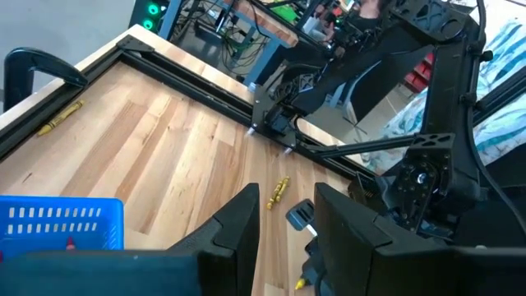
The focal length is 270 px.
1. What about the yellow crayon seen at (52, 124), within 0.6 metres of the jaw tips?
yes
2. Please give the horizontal and the vertical move that line up the jaws with the basket seen at (41, 220). [m] Digits only. Positive means right and down.
[-0.238, +0.104]
3. Teleop check — nudging the hand 0.3 metres forward, would it still be short of the basket seen at (41, 220)?
no
